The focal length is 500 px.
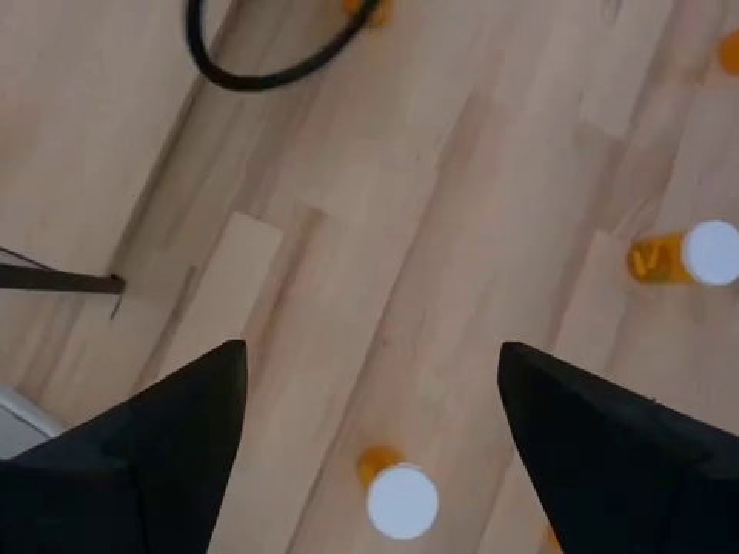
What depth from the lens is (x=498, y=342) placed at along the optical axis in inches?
15.73

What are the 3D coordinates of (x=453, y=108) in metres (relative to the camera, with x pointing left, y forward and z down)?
(-0.066, 0.406, -0.135)

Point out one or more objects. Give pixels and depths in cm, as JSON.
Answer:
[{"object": "table", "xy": [302, 370], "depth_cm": 37.1}]

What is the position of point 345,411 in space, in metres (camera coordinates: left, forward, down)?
(0.019, 0.375, 0.102)

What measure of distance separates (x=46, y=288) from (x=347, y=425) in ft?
0.741

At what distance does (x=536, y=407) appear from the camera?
9.3 centimetres

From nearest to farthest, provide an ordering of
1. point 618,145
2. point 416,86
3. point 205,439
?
point 205,439 < point 416,86 < point 618,145

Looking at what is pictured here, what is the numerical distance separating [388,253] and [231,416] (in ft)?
0.992

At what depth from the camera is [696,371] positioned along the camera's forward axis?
1.407 ft

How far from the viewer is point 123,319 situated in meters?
0.350

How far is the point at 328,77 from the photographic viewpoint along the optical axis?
389mm

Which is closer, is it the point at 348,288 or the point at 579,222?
the point at 348,288

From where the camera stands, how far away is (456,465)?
0.387 m

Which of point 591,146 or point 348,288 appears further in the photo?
point 591,146

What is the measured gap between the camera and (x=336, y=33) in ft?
1.288

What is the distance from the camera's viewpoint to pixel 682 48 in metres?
0.446

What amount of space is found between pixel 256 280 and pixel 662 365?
0.337 m

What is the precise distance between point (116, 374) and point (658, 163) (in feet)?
1.524
